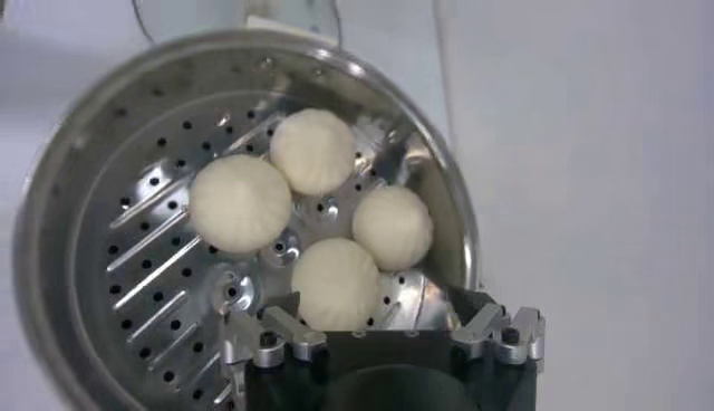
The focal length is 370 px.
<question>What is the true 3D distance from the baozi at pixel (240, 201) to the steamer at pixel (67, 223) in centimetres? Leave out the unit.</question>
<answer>11.0</answer>
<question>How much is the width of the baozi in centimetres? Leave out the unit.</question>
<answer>7.4</answer>
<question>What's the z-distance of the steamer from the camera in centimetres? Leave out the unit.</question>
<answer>23.7</answer>
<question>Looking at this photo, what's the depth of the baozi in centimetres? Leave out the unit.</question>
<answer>25.8</answer>
